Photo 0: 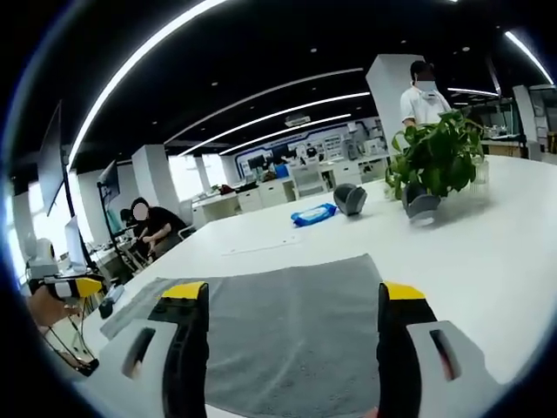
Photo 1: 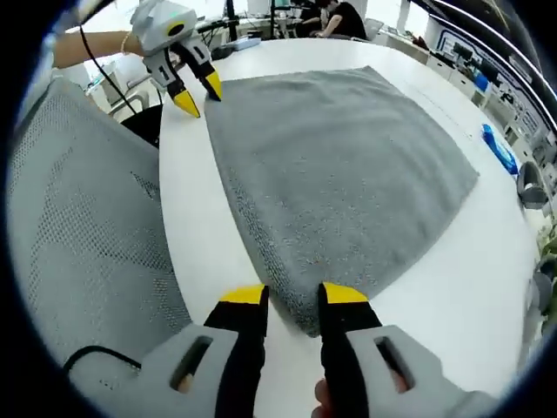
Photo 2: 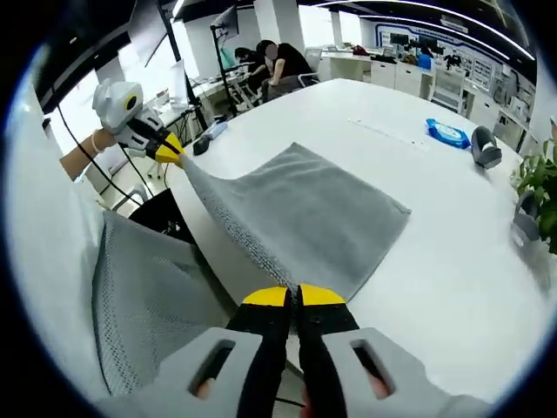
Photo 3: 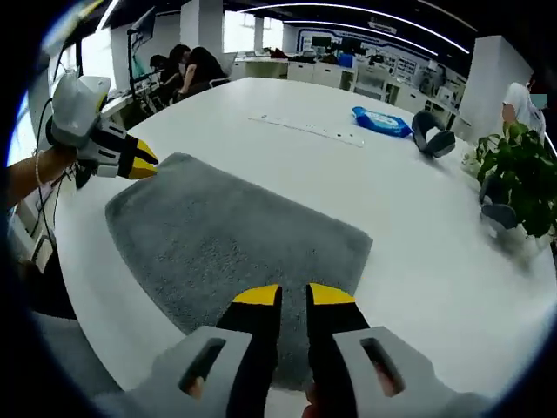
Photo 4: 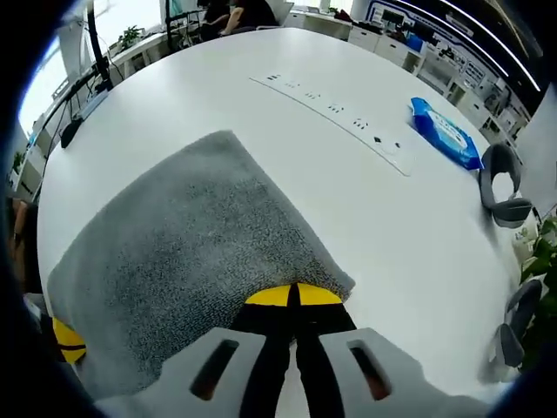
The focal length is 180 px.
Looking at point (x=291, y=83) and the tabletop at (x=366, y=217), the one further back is point (x=291, y=83).
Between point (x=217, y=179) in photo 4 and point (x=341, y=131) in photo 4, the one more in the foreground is point (x=217, y=179) in photo 4.
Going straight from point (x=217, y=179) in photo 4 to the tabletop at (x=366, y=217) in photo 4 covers 13 cm.
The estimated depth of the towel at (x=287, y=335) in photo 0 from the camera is 23 cm.
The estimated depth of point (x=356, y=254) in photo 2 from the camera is 26 cm.
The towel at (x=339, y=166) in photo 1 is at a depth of 17 cm.
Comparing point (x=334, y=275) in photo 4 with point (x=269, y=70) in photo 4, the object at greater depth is point (x=269, y=70) in photo 4.
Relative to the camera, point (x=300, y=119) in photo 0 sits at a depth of 549 cm.
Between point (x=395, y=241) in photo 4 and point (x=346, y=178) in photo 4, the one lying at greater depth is point (x=346, y=178) in photo 4.
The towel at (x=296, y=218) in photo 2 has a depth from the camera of 33 cm.
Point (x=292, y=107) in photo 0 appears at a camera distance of 480 cm.
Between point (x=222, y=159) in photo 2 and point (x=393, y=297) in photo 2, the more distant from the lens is point (x=222, y=159) in photo 2.
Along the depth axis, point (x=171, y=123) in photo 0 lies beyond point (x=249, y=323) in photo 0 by 332 cm.
